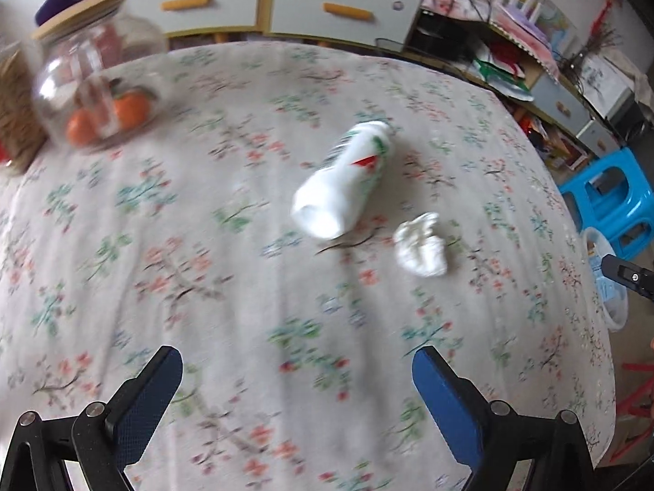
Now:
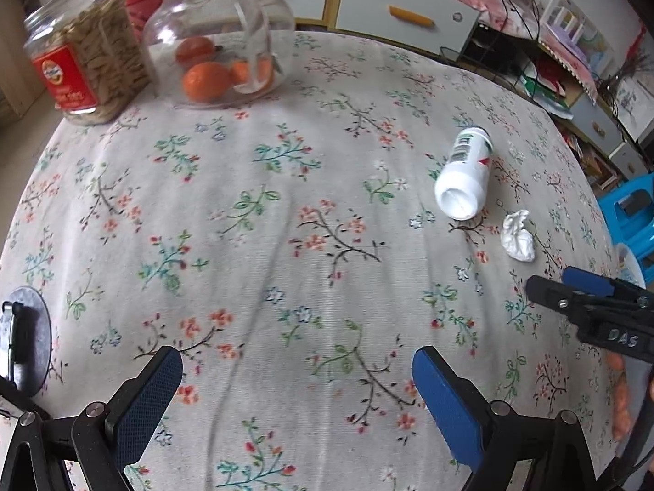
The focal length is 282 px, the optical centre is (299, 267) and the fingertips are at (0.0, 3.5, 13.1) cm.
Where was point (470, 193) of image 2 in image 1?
[329, 206]
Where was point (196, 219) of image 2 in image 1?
[69, 269]
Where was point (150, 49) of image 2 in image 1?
[36, 106]
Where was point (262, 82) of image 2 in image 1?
[124, 120]
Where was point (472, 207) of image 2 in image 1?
[337, 222]
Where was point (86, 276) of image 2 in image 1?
[2, 324]
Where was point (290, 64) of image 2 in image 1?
[172, 88]
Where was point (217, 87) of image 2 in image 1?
[93, 132]
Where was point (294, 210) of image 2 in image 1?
[142, 252]
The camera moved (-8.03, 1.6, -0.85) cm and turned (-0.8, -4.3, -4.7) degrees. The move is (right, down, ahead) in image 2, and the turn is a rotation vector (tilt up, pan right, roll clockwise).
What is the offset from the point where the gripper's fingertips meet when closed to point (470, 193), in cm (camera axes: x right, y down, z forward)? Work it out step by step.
Same point in image 1: (329, 206)
Lens distortion: too large to triangulate
Depth by eye ≈ 15.2 cm
Right of the camera ≈ 11.0 cm
Down from the camera ≈ -4.8 cm
Offset = (right, down, depth) − fingertips = (11.0, -4.8, 15.2) − (0.0, 3.5, 13.1) = (11.0, -8.3, 2.1) cm
Would closing now pinch that exact spot? no
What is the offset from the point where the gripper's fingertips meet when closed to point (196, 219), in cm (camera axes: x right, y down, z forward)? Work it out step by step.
Same point in image 1: (69, 269)
Lens distortion: too large to triangulate
Depth by eye ≈ 16.2 cm
Right of the camera ≈ -6.3 cm
Down from the camera ≈ -2.9 cm
Offset = (right, down, depth) − fingertips = (-6.3, -2.9, 16.2) − (0.0, 3.5, 13.1) = (-6.3, -6.4, 3.1) cm
Would closing now pinch that exact spot? no
